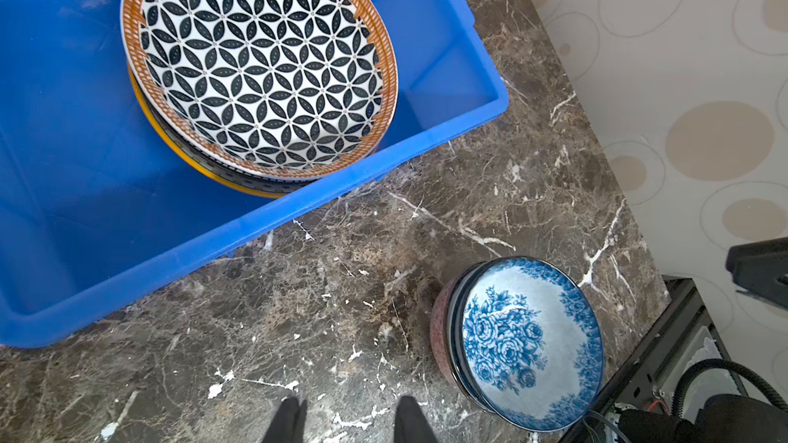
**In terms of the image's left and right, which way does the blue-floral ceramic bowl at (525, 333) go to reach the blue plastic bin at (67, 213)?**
left

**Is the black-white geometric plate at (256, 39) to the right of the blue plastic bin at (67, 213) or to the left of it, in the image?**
right

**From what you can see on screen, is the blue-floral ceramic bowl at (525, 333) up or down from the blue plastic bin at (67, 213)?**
down

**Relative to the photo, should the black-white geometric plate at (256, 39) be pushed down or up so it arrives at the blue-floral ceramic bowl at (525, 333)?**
down

